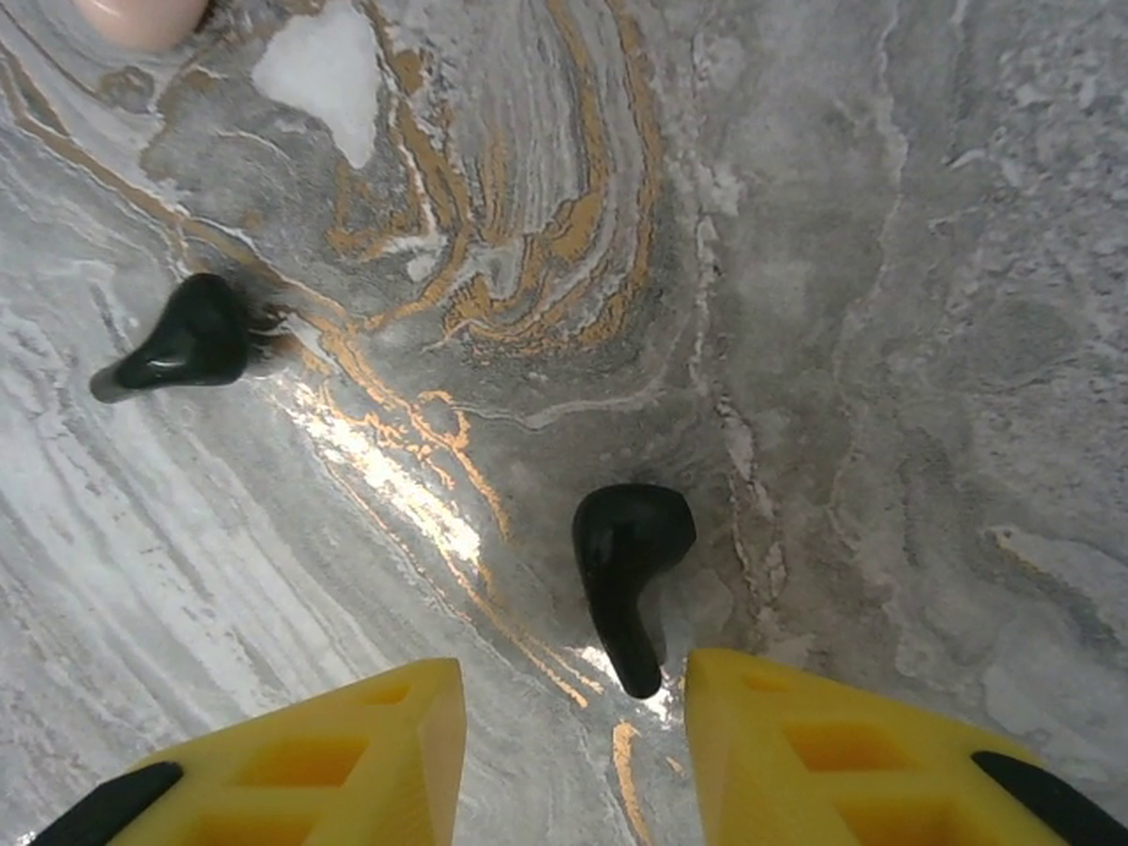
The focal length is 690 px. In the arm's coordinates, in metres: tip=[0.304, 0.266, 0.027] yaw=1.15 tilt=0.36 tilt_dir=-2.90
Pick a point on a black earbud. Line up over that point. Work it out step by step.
Black earbud: pixel (626, 556)
Spot straight below the gripper: (591, 643)
Error right in the image: about 0.007 m
Error up in the image: about 0.018 m
Image right, in the arm's axes = (cos(yaw), sin(yaw)) = (cos(1.15), sin(1.15)) = (0.408, 0.913)
Image up, in the arm's axes = (-sin(yaw), cos(yaw)) = (-0.913, 0.408)
Move = error right * image right + error up * image up = 0.007 * (0.408, 0.913) + 0.018 * (-0.913, 0.408) = (-0.014, 0.014) m
New position = tip + move = (0.304, 0.266) + (-0.014, 0.014) = (0.290, 0.280) m
Distance to move = sqrt((-0.014)^2 + 0.014^2) = 0.01980 m
Lined up to begin with (within 0.02 m)? 0.01980 < 0.02, so yes
